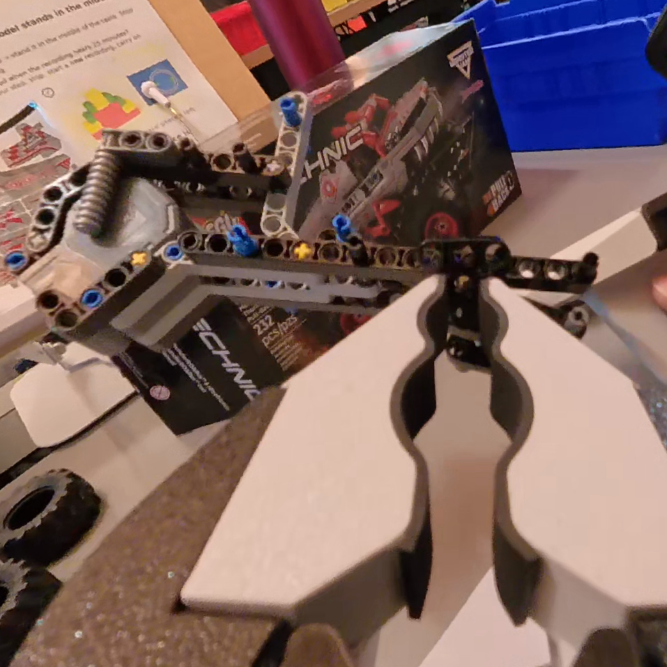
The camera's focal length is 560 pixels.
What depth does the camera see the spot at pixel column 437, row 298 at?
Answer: Roughly 12.2 centimeters.
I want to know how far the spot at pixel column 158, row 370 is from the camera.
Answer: Roughly 37.8 centimeters.
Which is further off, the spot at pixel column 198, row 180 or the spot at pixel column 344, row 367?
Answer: The spot at pixel column 198, row 180.
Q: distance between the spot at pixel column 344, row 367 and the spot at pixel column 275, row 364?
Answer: Roughly 26.1 centimeters.
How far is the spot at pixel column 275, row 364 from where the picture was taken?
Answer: Roughly 36.3 centimeters.
